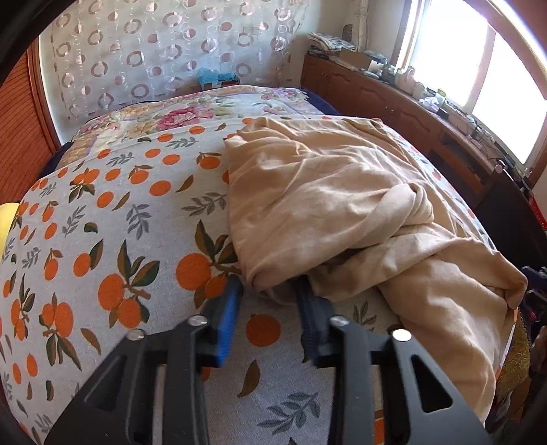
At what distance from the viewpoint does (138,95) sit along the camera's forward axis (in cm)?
123.9

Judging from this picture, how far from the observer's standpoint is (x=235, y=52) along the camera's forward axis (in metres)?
1.318

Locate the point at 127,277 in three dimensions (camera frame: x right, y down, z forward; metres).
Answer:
(-0.095, 0.031, 0.118)

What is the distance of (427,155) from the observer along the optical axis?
1013 mm

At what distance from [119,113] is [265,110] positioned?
0.784 meters

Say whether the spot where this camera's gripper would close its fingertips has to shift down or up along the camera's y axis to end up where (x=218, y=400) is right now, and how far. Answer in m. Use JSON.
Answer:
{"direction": "down", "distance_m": 0.056}

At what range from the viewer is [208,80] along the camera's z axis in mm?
1362

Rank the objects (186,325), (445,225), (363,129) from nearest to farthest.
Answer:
(186,325), (445,225), (363,129)

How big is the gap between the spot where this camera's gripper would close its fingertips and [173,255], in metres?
0.067

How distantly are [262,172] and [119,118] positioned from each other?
43.41 inches

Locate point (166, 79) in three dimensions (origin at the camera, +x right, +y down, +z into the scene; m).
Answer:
(-0.841, -1.247, 1.269)

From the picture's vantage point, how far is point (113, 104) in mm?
1161

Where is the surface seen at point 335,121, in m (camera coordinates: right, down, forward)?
(0.102, -0.168, 0.281)

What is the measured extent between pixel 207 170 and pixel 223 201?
42 millimetres

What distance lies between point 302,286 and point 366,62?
1.858 metres

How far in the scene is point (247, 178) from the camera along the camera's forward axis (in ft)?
0.498

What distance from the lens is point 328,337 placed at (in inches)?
2.84

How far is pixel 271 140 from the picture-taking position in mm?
174

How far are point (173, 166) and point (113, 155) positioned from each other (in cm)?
9.7

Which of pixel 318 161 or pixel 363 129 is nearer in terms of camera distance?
pixel 318 161

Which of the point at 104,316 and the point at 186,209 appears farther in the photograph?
the point at 186,209

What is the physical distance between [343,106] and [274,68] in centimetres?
73.8

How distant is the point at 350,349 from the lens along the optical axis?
61 mm

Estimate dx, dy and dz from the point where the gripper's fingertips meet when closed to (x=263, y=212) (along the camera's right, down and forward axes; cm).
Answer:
(-0.3, -4.6, 0.3)

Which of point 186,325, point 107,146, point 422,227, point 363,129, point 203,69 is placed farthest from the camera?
point 203,69

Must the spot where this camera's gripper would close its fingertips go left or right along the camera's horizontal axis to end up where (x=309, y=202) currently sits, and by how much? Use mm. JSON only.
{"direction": "right", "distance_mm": 24}

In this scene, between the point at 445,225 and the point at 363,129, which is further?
the point at 363,129
